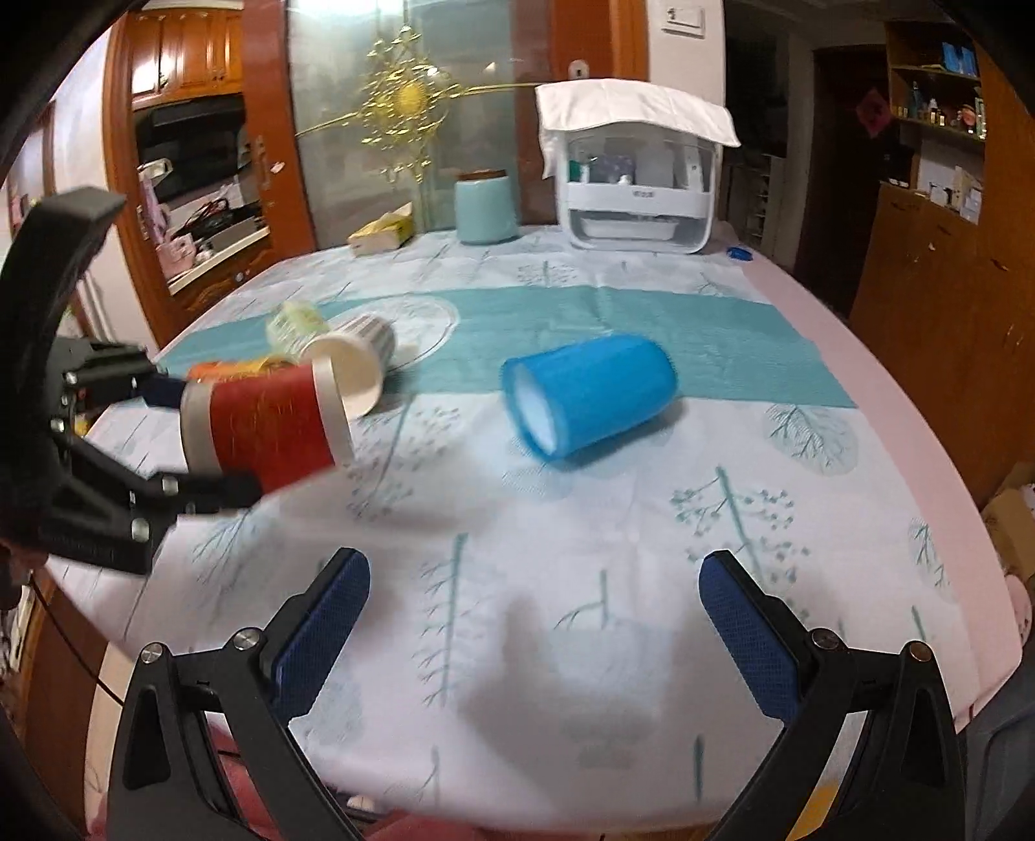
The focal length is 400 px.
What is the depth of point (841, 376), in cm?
32.6
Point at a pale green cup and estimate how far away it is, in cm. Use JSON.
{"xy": [295, 321], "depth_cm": 32.2}
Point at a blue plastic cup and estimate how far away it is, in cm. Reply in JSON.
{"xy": [586, 395], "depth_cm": 22.6}
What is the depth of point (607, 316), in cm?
40.9
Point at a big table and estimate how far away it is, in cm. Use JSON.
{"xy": [874, 453], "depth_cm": 24.5}
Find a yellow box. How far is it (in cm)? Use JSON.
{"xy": [385, 233], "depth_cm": 65.6}
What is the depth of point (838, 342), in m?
0.381
